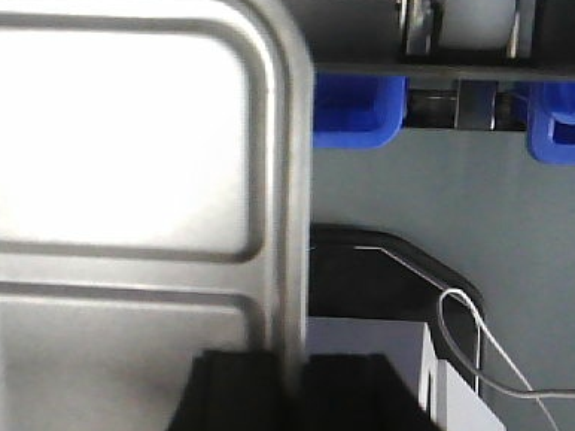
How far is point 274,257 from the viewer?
0.126 meters

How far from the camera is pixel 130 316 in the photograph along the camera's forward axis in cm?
13.0

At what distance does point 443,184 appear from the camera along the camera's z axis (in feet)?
3.142

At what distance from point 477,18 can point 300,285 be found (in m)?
0.144

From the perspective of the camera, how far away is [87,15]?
11.7 centimetres

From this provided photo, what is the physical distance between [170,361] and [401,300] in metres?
0.819

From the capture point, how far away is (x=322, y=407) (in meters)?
0.101

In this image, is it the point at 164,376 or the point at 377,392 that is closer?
the point at 377,392

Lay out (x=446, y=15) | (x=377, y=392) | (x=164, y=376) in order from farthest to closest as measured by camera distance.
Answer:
(x=446, y=15) > (x=164, y=376) > (x=377, y=392)

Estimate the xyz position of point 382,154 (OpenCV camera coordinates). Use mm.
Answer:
(126, -81, 974)

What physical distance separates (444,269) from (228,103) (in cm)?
84.8

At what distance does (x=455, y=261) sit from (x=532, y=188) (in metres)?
0.137

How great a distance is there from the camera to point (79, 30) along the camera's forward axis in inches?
4.65

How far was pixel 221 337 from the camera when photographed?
0.423 feet

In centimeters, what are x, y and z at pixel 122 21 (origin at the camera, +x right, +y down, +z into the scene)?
(-2.6, -3.1, 11.7)

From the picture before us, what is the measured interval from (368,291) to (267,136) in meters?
0.819

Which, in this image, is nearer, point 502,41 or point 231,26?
point 231,26

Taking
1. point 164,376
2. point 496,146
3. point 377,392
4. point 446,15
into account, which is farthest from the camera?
point 496,146

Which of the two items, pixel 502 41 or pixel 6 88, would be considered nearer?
pixel 6 88

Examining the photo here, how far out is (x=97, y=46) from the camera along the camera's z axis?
11.8 centimetres

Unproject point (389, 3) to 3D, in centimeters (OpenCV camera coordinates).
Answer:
(3.3, -6.9, 23.7)

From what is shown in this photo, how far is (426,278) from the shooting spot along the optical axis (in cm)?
93.4

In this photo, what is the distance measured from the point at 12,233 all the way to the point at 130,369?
0.032 meters
